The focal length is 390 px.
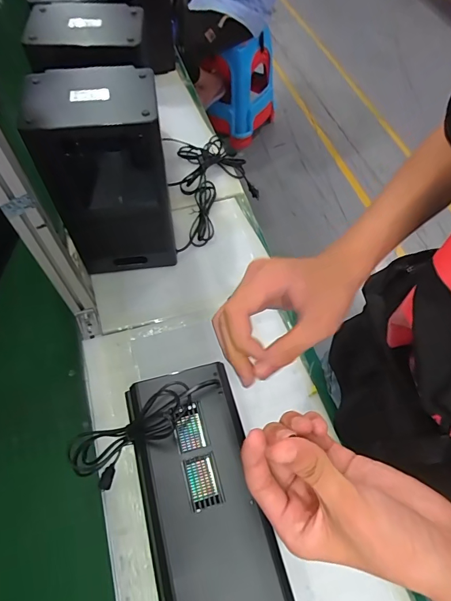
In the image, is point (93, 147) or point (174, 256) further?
point (174, 256)

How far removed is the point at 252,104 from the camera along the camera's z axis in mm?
2075

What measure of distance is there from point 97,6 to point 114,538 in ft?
2.97

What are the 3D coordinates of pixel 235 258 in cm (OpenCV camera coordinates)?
(2.3, -9.3, 86.3)

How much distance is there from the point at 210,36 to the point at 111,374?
150.9cm

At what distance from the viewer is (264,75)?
2.01 metres

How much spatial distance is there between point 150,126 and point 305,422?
0.47 meters

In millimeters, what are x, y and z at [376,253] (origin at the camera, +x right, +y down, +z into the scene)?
(130, -41, 335)

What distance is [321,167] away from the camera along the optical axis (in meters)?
2.12

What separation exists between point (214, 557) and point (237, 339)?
0.31m

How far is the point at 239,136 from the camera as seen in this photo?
2.15 meters

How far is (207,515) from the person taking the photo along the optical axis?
0.46 metres

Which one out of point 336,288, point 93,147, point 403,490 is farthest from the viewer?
point 93,147

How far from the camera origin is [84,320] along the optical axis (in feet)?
2.54

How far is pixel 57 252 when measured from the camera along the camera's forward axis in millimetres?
619

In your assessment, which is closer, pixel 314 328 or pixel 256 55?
pixel 314 328

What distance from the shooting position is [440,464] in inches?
13.58

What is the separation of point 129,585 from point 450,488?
0.48 meters

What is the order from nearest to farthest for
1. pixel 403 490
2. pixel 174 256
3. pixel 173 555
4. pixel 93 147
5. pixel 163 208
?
pixel 403 490, pixel 173 555, pixel 93 147, pixel 163 208, pixel 174 256

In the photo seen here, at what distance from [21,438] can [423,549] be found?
0.70 meters

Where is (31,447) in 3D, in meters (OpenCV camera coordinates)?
(-0.355, 0.269, 0.719)

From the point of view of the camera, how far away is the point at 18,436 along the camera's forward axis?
2.322 feet

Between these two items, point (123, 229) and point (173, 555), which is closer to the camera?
point (173, 555)
